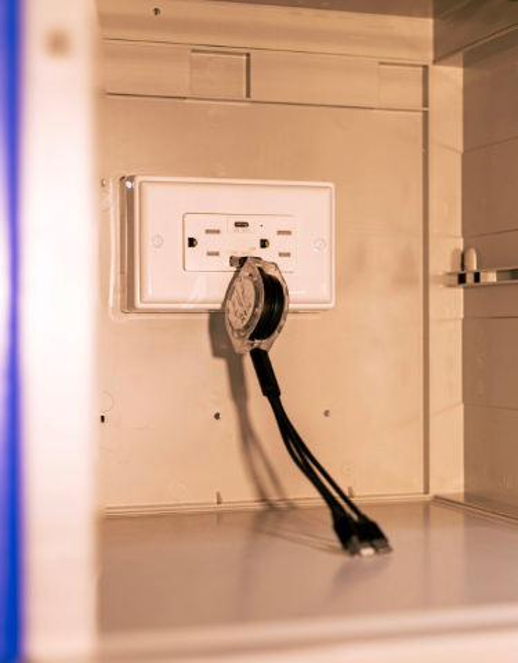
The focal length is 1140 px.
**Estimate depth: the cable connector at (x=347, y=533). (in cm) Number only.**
57.5

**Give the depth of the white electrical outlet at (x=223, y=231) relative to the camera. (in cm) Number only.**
67.4

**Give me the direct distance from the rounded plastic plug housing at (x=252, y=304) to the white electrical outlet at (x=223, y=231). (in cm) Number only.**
5.9

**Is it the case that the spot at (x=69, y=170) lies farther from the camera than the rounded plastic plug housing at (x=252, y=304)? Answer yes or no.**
No

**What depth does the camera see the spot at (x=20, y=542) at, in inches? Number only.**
16.7

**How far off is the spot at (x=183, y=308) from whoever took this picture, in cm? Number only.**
67.3

